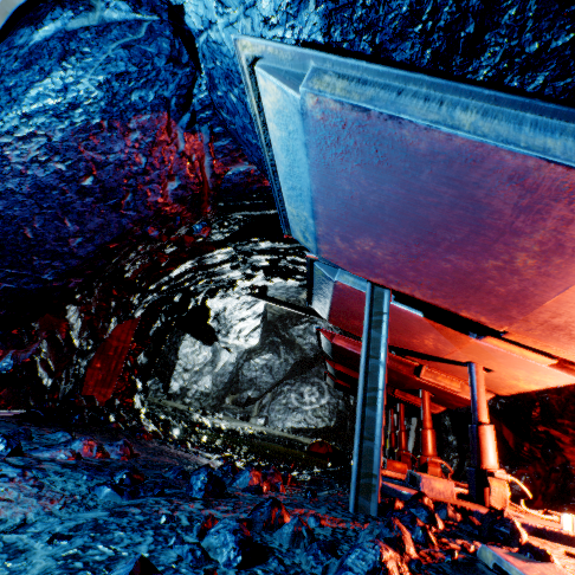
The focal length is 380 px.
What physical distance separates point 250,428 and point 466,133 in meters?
14.3

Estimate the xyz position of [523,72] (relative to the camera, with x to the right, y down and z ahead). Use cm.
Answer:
(90, -81, 146)

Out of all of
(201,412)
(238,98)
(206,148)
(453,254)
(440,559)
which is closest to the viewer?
(440,559)

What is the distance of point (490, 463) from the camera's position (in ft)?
12.7

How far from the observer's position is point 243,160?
416cm

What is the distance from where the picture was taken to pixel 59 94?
322 centimetres

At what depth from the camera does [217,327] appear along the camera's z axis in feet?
42.7

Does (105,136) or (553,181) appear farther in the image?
(105,136)

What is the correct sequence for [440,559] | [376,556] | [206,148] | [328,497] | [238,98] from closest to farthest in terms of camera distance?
1. [376,556]
2. [440,559]
3. [238,98]
4. [328,497]
5. [206,148]

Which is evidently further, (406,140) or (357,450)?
(357,450)

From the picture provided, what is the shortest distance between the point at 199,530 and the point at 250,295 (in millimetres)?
10271

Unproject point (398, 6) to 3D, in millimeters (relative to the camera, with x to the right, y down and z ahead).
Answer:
(423, -1057, 1482)

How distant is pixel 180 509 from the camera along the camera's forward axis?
6.62 ft

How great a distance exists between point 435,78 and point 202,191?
3.16 metres

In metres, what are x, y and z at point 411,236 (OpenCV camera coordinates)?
(0.74, -0.30, 2.24)

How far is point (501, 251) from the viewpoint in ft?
6.48

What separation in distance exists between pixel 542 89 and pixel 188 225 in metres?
3.81

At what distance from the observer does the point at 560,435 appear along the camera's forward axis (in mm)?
6160

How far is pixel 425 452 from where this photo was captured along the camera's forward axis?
6419mm

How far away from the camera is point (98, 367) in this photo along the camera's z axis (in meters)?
7.15

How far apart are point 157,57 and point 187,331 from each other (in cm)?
1307

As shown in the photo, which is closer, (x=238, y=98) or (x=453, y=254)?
(x=453, y=254)

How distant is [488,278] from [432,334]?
6.37 feet
